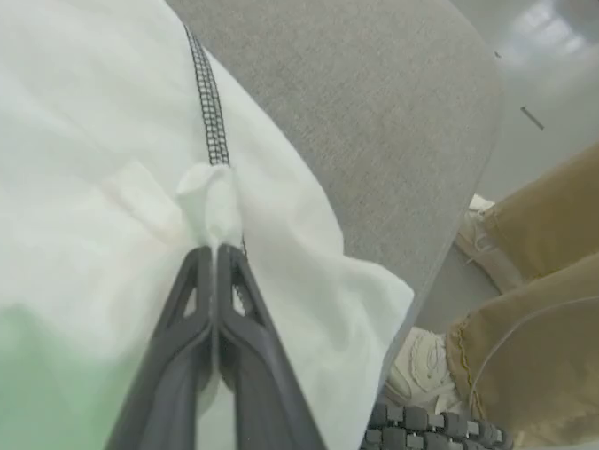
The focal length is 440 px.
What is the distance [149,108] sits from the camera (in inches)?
6.77

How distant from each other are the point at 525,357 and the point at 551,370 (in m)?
0.032

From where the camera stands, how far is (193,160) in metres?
0.172

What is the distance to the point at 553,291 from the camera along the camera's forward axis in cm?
58.7

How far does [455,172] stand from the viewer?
10.86 inches

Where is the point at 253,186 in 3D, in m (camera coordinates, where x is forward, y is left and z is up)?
(0.181, 0.019, 0.016)

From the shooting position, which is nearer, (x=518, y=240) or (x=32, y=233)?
(x=32, y=233)

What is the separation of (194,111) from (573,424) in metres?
0.604

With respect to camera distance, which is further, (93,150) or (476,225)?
(476,225)

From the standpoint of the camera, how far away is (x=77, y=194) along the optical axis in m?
0.148

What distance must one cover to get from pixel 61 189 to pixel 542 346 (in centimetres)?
60.3

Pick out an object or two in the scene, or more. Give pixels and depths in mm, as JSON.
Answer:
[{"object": "dark seam stitching", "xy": [208, 103], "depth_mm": 184}]

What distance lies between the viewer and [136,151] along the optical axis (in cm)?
16.3

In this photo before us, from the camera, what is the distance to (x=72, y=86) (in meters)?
0.160

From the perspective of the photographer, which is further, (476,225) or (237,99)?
(476,225)

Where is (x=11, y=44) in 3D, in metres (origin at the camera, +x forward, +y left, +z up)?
(0.154, 0.114, 0.073)

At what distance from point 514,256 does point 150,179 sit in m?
0.872

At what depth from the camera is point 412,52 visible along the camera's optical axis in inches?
11.62
